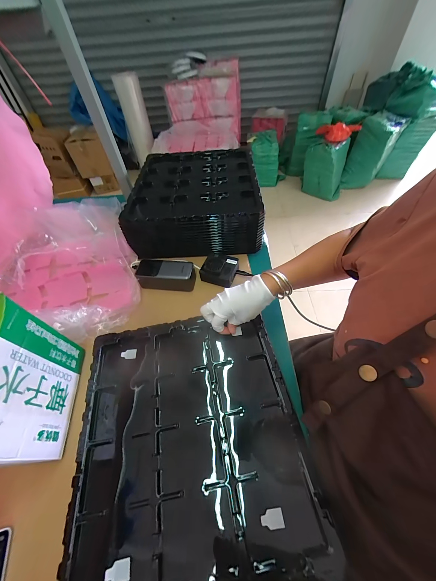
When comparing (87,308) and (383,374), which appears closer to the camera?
(383,374)

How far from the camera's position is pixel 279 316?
454mm

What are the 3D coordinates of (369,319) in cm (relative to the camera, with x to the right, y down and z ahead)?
(17.1, 3.3, 24.8)

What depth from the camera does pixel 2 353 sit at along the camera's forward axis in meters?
0.279

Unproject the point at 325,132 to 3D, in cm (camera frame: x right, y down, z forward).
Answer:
(102.9, -151.9, 210.8)

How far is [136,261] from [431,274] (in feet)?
1.731

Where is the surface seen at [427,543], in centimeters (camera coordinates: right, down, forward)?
(17.4, 21.0, 18.3)

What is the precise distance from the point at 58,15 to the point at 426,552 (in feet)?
2.981

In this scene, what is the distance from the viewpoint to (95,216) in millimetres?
585

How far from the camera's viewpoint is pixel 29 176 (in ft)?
2.059

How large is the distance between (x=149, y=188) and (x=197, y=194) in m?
0.136

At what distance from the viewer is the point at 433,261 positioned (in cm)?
20.5

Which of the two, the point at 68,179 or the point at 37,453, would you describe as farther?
the point at 68,179

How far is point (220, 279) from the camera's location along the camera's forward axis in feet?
1.652

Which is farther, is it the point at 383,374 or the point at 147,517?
the point at 147,517

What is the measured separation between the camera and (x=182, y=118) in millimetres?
2046

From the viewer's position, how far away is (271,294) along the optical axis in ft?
1.296

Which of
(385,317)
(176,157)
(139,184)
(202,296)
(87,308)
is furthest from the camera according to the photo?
(176,157)

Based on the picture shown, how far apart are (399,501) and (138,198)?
66.7 centimetres

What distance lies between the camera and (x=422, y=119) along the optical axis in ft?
6.114

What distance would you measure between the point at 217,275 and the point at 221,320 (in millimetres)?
128

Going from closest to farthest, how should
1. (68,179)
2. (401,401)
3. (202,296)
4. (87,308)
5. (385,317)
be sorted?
1. (401,401)
2. (385,317)
3. (87,308)
4. (202,296)
5. (68,179)

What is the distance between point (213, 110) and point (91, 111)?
199.9 cm
